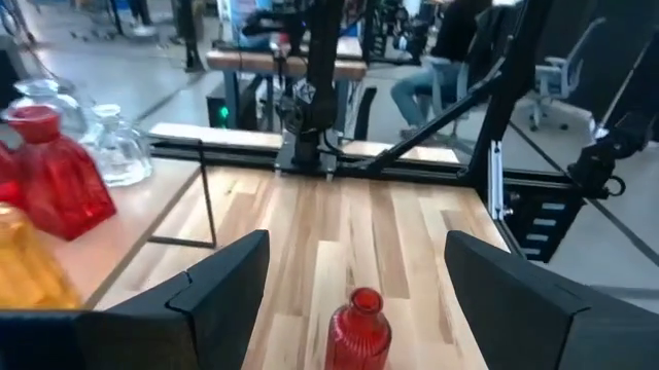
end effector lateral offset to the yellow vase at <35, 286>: Left by 18.9 centimeters.
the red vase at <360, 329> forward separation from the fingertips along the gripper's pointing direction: 13.5 centimeters.
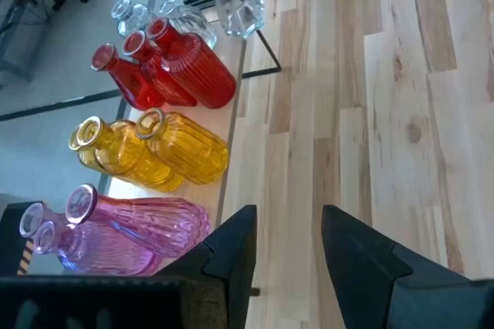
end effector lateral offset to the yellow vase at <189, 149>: Left by 9.2 centimeters.
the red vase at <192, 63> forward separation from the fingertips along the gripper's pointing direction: 26.3 centimeters.
